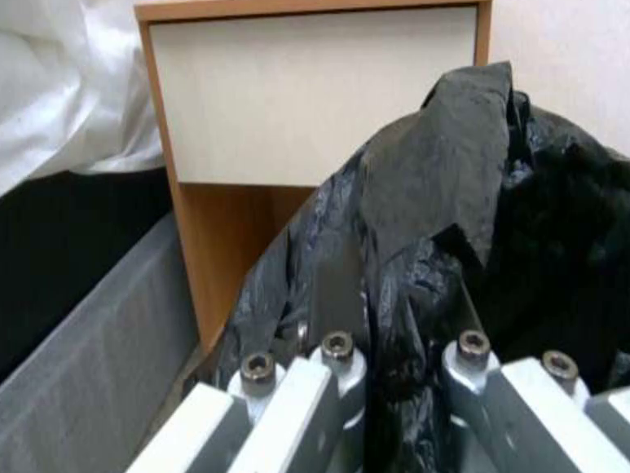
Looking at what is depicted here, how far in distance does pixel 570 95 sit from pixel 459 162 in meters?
0.68

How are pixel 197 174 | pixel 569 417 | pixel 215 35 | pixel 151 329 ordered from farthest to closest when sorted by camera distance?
pixel 151 329
pixel 197 174
pixel 215 35
pixel 569 417

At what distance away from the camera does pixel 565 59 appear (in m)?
0.64

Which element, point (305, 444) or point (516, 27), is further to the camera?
point (516, 27)

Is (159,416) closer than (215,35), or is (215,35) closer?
(215,35)

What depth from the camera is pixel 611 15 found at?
598 millimetres

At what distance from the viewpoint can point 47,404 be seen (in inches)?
16.77

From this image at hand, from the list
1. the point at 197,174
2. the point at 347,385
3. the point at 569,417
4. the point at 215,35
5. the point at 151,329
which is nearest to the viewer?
the point at 569,417

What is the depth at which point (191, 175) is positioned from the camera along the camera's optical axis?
51.3 cm

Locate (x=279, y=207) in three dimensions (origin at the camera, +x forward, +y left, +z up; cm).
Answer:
(83.2, 7.1, 4.4)

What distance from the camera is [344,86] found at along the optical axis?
16.60 inches

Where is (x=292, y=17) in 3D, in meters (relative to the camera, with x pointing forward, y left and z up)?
(0.409, 0.022, 0.165)

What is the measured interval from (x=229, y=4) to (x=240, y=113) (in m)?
0.09

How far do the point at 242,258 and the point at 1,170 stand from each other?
15.66 inches

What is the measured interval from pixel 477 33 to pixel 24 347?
520 millimetres

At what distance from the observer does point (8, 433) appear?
388 mm

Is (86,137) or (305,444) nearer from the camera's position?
(305,444)

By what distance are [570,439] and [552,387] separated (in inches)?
0.48

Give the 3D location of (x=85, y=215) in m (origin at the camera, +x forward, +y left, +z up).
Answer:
(0.508, 0.282, 0.019)

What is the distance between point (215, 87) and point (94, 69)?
0.401 feet

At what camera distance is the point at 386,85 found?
0.41m

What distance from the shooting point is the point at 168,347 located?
0.64 metres

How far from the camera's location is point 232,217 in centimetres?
68.0
